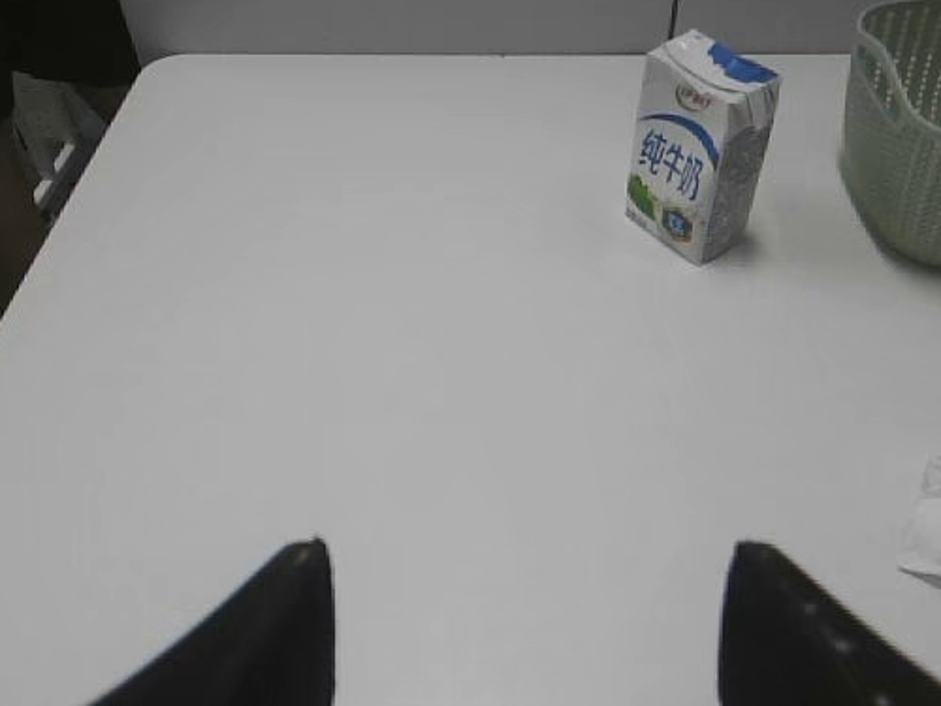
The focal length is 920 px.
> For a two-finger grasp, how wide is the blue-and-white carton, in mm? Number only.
71
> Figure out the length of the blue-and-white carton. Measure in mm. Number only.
111
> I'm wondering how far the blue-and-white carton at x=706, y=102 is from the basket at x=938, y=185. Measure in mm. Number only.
124
